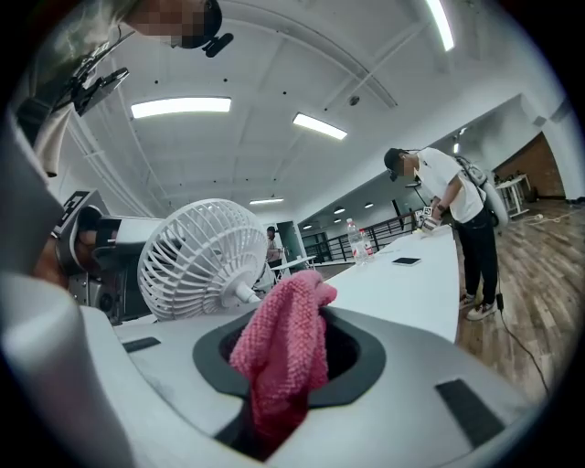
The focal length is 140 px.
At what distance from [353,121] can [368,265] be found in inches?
141.96

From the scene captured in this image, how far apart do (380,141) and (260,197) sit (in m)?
4.328

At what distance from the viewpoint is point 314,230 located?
5.658 meters

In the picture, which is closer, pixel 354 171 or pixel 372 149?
pixel 372 149

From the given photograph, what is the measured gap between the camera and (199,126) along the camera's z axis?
193.2 cm

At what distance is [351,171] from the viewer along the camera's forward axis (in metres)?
3.404

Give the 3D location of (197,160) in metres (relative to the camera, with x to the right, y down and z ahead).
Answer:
(-2.236, -1.705, 2.709)

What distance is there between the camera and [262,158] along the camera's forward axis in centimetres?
347.8

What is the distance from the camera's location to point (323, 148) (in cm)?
356.1

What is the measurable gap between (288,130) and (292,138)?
303mm

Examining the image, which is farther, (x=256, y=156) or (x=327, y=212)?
(x=327, y=212)

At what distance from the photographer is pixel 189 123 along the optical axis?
70.02 inches

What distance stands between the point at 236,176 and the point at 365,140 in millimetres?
3726

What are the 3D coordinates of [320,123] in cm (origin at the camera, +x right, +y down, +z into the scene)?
(46.8, -172.9, 185.2)

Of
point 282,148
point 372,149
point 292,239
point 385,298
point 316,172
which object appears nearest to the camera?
point 385,298

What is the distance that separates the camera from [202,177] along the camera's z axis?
130.84 inches

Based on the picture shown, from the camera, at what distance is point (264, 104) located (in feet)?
6.437
